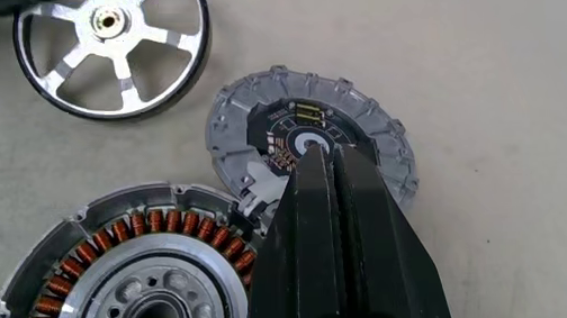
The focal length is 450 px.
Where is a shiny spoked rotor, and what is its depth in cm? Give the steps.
Pixel: (110, 26)
Opposite edges: (14, 27), (209, 27)
Span in pixels = 209 - 14 = 195 px
Physical span ≈ 8.5 cm
Depth = focal length * physical span / span in pixels = 450 * 8.5 / 195 = 19.6 cm
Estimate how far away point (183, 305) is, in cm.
13.8
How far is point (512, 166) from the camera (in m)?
0.220
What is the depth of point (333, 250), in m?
0.067
